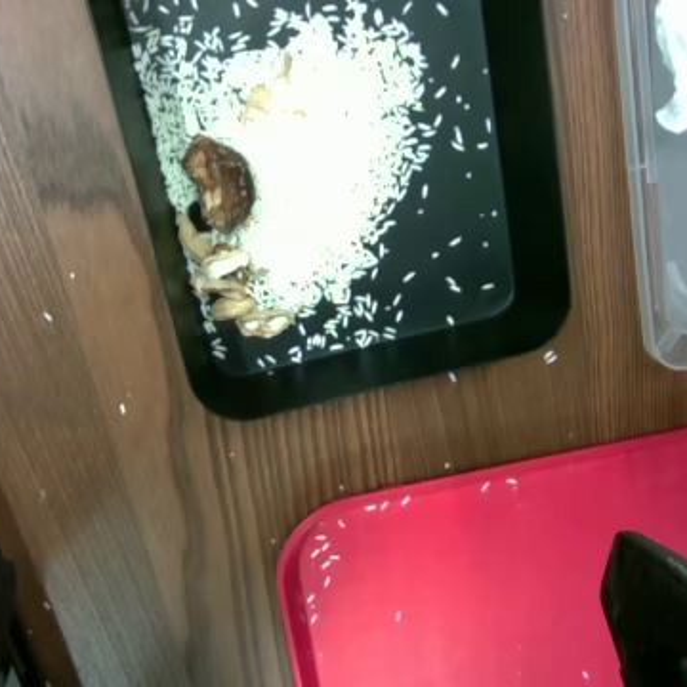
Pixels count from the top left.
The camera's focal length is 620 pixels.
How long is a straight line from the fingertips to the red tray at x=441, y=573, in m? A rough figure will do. 0.31 m
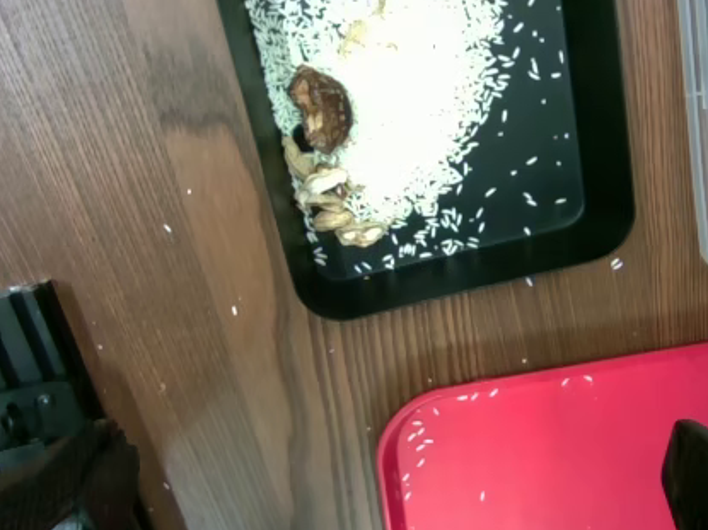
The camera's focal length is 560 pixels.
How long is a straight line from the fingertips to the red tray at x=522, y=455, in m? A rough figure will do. 0.31 m
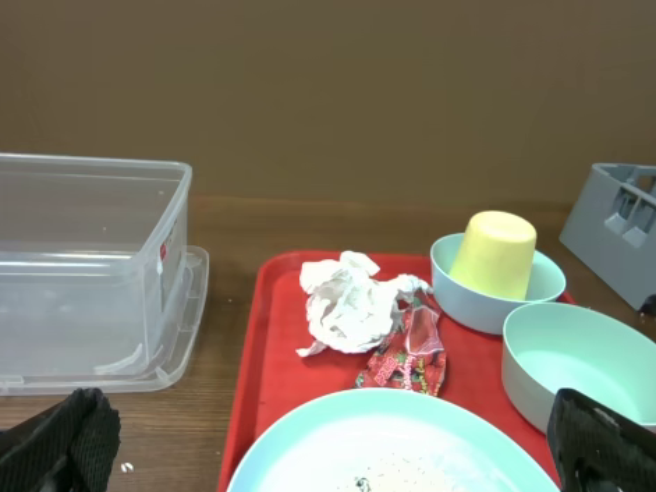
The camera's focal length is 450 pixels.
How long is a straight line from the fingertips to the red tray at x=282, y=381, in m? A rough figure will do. 0.25 m
